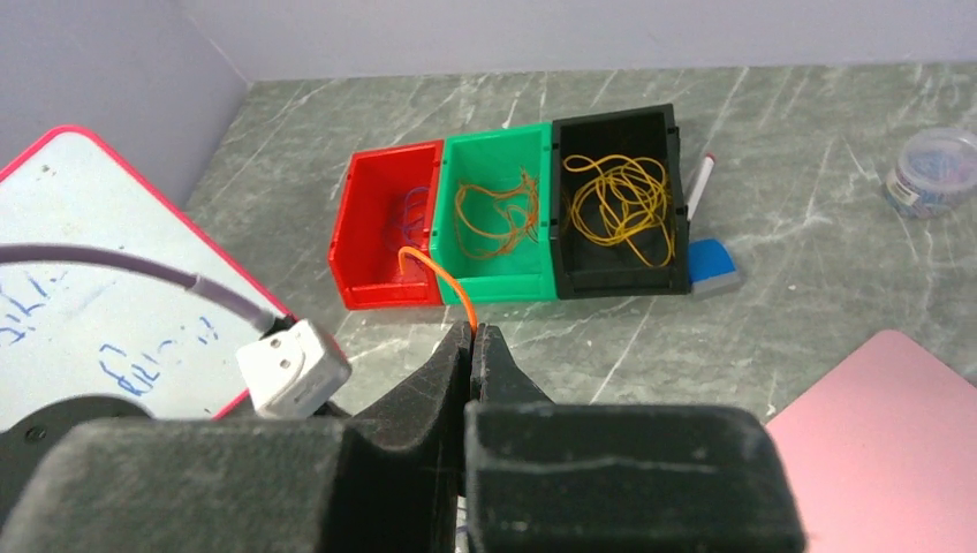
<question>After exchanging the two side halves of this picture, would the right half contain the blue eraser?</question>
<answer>No.</answer>
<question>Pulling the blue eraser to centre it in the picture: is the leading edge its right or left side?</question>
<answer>Left.</answer>
